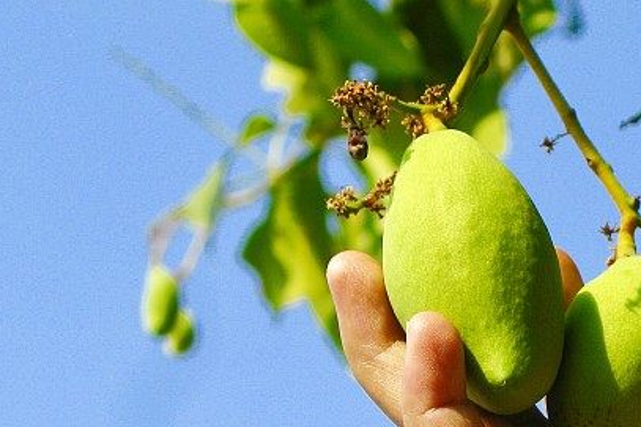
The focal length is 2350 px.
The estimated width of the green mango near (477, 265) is 46 millimeters.
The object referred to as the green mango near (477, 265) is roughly 80 millimeters long.
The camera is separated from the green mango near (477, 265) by 640 millimeters.
